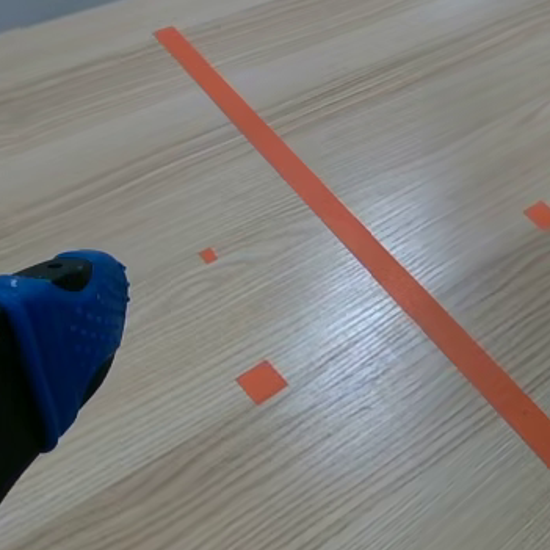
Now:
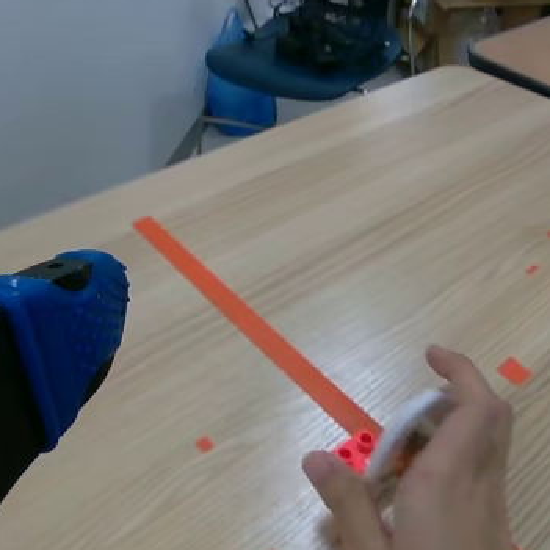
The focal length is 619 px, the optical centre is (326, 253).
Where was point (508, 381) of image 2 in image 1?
[534, 225]
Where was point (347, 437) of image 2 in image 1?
[354, 263]
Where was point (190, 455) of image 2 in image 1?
[193, 264]
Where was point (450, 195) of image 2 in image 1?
[503, 28]
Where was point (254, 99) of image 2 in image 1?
out of view
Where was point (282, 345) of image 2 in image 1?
[299, 167]
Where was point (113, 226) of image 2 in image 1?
[133, 34]
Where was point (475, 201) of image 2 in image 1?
[530, 37]
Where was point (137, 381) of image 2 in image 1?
[145, 190]
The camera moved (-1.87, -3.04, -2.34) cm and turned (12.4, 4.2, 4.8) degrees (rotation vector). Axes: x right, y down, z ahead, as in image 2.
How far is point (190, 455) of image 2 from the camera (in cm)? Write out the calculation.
Match in image 1: (193, 264)
Lens distortion: small
Without the rotation = (193, 264) rotated by (-12.4, -4.2, -4.8) degrees = (147, 416)
Disparity in x = 147 − 190 = -43 px
Pixels from centre = 147 − 326 = -179 px
Depth = (focal length × move right − pixels from centre × move ahead) ÷ disparity = (619 × (-1.87) − (-179) × (-2.34)) ÷ (-43) = (-1157.53 − 418.86) ÷ (-43) = -1576.39 ÷ (-43) = 36.7 cm
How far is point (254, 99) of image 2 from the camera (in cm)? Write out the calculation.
Match in image 1: out of view, so can't triangulate
Depth by eye ≈ 183.1 cm
